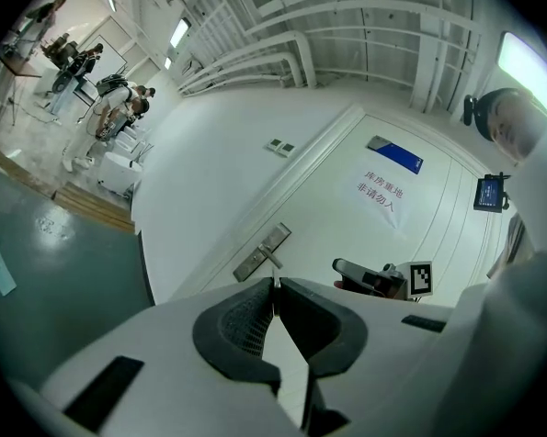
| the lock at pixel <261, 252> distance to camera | 62 cm. |
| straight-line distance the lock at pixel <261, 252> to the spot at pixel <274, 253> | 6 cm. |
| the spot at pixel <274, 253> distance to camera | 60 cm. |
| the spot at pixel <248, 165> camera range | 84 cm. |
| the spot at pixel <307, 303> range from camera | 8 cm. |
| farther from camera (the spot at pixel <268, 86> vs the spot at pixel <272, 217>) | The spot at pixel <268, 86>. |
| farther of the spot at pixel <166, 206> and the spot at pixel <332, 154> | The spot at pixel <166, 206>. |
